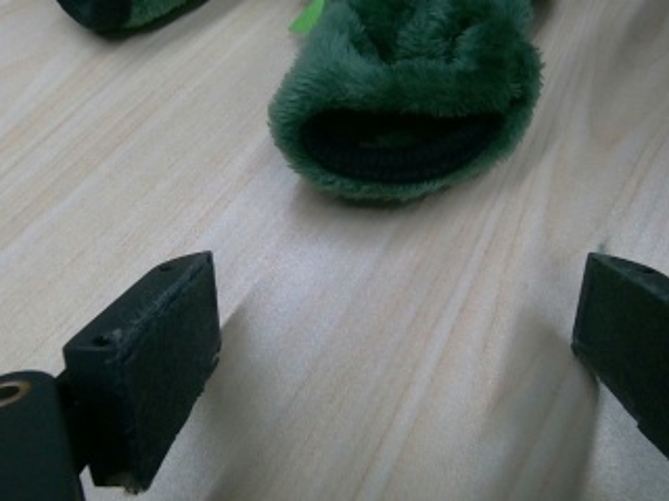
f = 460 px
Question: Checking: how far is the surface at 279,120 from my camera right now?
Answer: Looks like 101 mm.

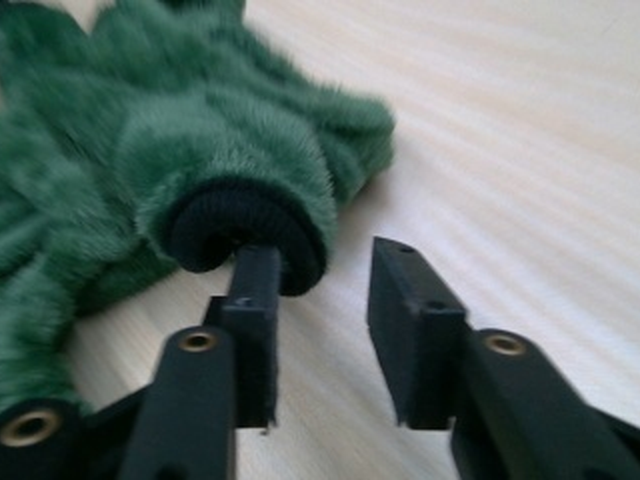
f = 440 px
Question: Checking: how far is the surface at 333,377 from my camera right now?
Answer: Looks like 141 mm.

